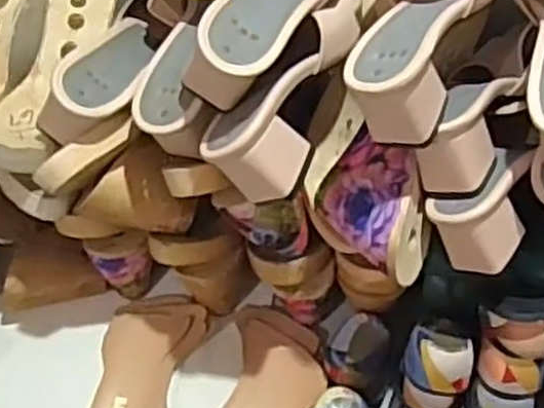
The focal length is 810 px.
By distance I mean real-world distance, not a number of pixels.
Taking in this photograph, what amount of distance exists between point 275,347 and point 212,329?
5.9 cm

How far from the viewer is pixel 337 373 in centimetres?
69.1

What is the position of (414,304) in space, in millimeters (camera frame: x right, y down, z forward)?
(120, 85, 688)

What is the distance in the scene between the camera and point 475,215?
1.876 feet

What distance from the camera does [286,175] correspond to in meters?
0.563

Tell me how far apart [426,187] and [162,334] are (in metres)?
0.287

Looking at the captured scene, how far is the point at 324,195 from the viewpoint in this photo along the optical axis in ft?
2.047

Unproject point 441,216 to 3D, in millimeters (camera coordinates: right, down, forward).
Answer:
(123, 9, 584)

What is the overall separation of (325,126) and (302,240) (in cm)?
9.7

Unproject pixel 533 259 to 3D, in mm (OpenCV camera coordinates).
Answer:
(218, 46, 673)

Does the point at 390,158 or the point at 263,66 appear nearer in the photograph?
the point at 263,66

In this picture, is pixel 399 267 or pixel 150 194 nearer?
pixel 399 267

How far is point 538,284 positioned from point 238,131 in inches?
11.56

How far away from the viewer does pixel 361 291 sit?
67.8cm

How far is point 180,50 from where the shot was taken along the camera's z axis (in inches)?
24.14

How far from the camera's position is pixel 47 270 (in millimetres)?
747

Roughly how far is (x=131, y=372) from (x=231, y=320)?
102 millimetres

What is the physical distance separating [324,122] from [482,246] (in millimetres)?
173

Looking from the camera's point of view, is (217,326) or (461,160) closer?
(461,160)

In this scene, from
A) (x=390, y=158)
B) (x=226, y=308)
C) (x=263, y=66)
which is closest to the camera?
(x=263, y=66)

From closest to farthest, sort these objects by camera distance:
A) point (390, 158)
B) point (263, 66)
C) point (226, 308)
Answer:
point (263, 66) → point (390, 158) → point (226, 308)

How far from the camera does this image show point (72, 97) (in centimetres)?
59.2

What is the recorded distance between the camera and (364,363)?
0.689 m
